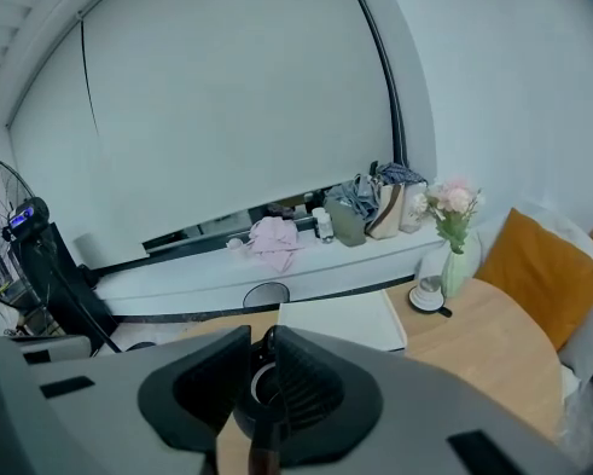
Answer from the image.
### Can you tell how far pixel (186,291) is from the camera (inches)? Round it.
Around 34 inches.

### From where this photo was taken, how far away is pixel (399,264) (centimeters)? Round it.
Around 84 centimeters.

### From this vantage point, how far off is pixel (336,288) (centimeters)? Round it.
Around 88 centimeters.

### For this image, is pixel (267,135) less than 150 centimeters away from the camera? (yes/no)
Yes.

